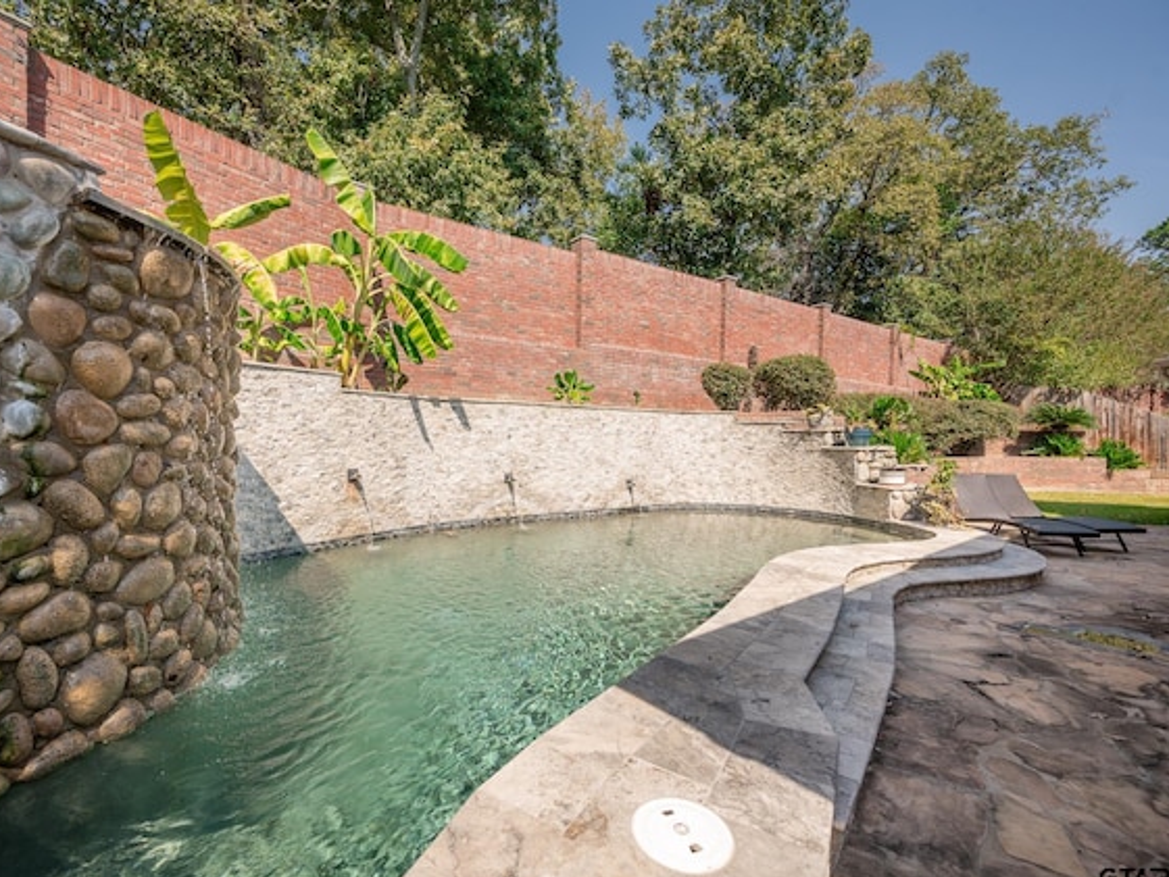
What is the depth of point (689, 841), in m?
1.617
